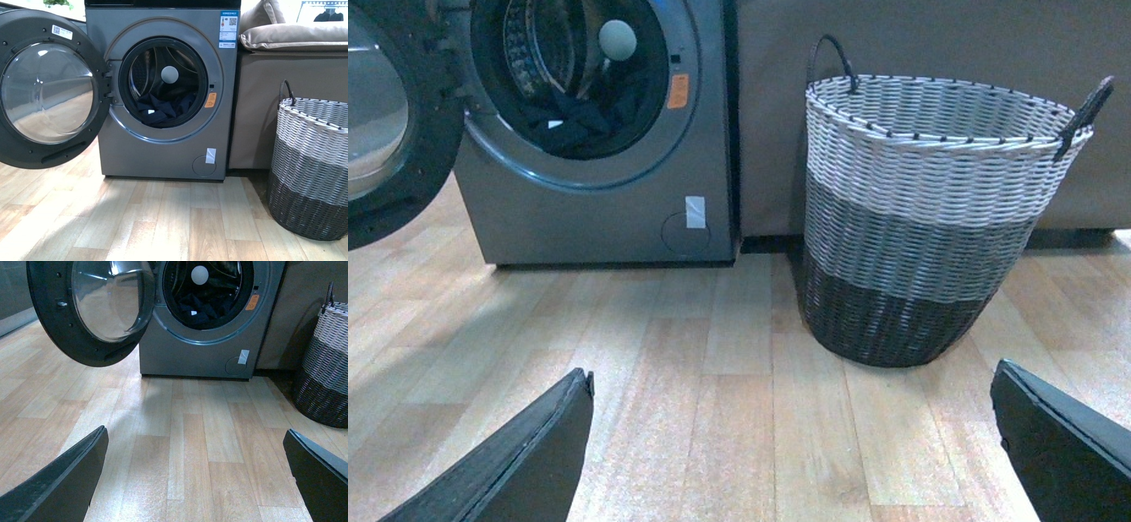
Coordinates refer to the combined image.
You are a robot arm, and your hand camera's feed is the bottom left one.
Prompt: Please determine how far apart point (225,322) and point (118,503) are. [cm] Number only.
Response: 82

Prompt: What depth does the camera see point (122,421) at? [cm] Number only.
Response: 88

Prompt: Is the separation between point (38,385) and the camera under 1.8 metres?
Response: yes

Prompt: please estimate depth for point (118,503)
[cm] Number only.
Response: 60

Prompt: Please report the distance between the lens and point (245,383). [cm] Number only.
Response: 116

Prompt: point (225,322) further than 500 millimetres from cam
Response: yes

